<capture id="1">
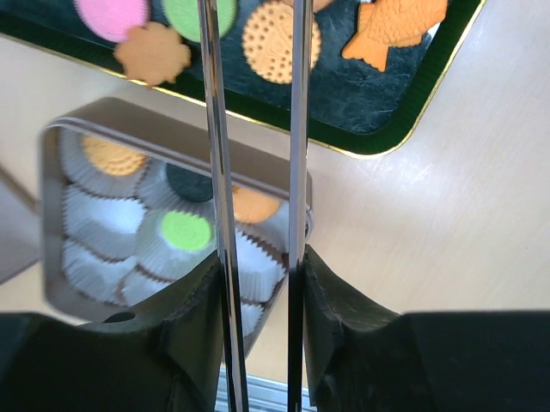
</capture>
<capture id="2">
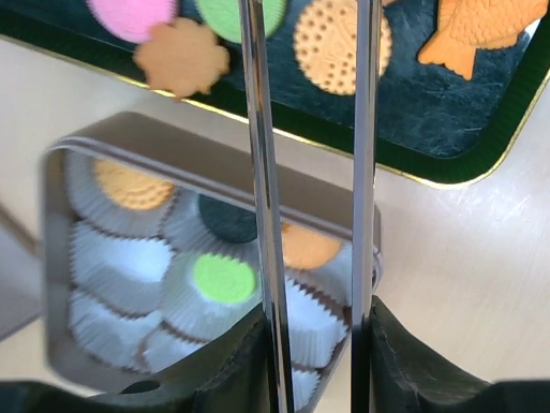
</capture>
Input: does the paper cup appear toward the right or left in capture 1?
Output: Left.
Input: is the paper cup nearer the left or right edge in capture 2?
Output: Left.
